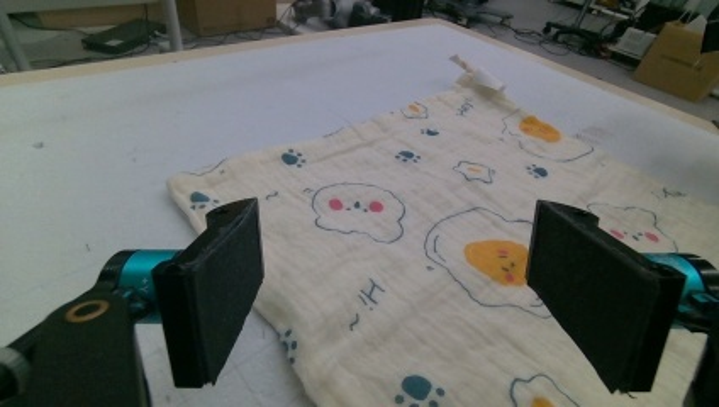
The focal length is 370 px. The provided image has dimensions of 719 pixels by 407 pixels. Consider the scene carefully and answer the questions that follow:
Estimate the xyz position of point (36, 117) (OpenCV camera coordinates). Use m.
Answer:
(-0.216, -0.056, 0.244)

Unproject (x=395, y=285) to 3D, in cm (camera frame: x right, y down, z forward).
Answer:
(1.8, 4.0, 17.8)

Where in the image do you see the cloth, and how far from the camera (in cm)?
(399,229), 20.7 cm

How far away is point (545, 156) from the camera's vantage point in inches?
11.53

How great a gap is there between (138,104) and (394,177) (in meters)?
0.200

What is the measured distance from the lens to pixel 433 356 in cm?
15.3

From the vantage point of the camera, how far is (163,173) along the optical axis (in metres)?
0.217

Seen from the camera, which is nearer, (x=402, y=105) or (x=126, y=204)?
(x=126, y=204)

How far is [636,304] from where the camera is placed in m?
0.064

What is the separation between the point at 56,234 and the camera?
17.4cm

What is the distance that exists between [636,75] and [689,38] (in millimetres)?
328

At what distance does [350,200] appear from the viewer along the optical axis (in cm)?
22.0

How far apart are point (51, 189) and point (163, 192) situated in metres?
0.057

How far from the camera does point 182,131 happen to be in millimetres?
253

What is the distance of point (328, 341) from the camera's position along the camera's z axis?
152 mm

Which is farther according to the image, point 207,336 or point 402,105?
point 402,105

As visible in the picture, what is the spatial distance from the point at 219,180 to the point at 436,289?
13.9 cm
